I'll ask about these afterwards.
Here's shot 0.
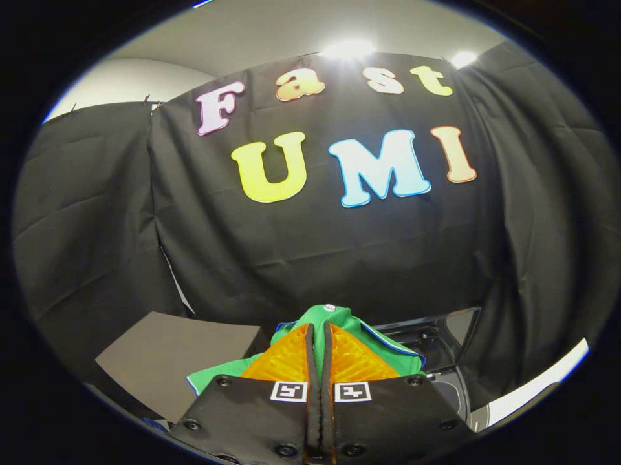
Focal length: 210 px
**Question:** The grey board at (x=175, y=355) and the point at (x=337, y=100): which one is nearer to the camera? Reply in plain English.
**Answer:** When the grey board at (x=175, y=355) and the point at (x=337, y=100) are compared by distance to the camera, the closer is the grey board at (x=175, y=355).

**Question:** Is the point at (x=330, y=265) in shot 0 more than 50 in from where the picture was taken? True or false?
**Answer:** False

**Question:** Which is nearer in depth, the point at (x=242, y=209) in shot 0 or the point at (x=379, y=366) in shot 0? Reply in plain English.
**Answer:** In the comparison between the point at (x=242, y=209) in shot 0 and the point at (x=379, y=366) in shot 0, the closer to the camera is the point at (x=379, y=366) in shot 0.

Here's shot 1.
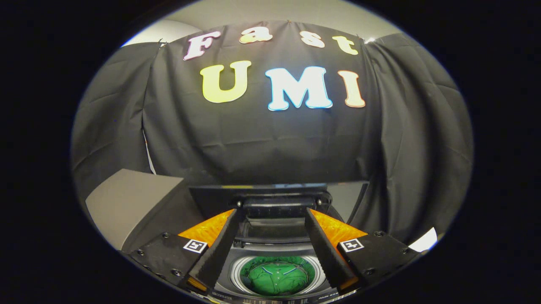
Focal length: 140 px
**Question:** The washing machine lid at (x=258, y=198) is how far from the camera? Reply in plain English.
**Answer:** The camera's distance to the washing machine lid at (x=258, y=198) comes out to 9.4 in.

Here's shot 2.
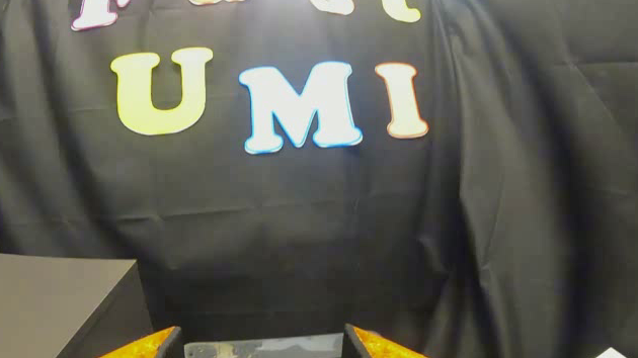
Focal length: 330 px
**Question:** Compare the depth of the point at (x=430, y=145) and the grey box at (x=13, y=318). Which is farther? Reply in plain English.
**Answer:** From the camera's viewpoint, the farther of the point at (x=430, y=145) and the grey box at (x=13, y=318) is the point at (x=430, y=145).

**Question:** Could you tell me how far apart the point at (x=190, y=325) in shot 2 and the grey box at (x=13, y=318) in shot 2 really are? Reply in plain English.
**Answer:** The distance of the point at (x=190, y=325) in shot 2 from the grey box at (x=13, y=318) in shot 2 is about 33.8 in.

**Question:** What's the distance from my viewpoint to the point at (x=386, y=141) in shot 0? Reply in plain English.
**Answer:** Along the camera's viewing axis, the point at (x=386, y=141) in shot 0 is 29.6 in out.

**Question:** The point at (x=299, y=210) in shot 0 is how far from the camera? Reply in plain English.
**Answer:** Along the camera's viewing axis, the point at (x=299, y=210) in shot 0 is 34.5 in out.

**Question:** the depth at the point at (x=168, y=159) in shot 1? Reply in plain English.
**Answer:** From where the picture was taken, the point at (x=168, y=159) in shot 1 is about 29.8 in away.

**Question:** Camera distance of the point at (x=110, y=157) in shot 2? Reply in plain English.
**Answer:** The picture puts the point at (x=110, y=157) in shot 2 at a depth of 34.8 in.

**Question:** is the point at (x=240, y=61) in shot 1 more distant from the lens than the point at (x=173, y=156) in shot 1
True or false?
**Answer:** False

